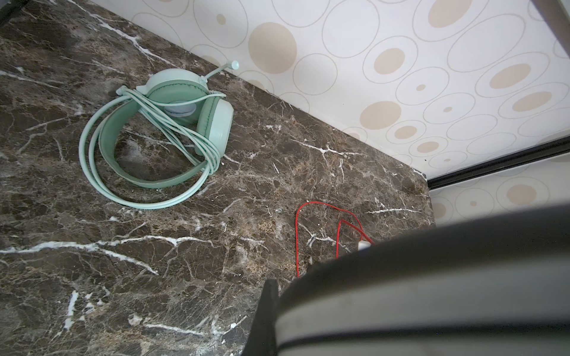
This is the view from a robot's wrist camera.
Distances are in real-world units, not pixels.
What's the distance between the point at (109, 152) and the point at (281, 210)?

303 mm

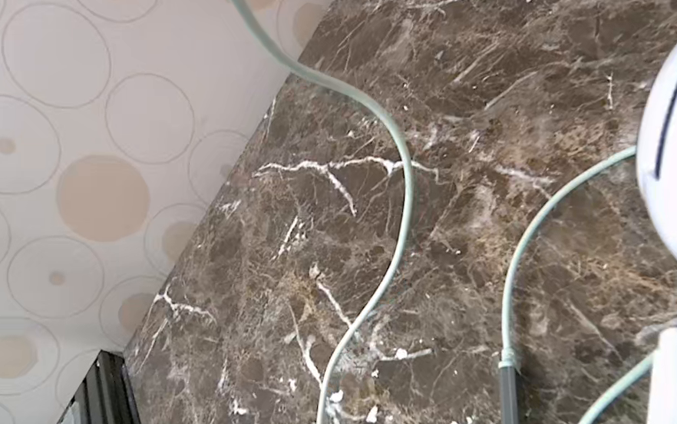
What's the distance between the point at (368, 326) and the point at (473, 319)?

88 mm

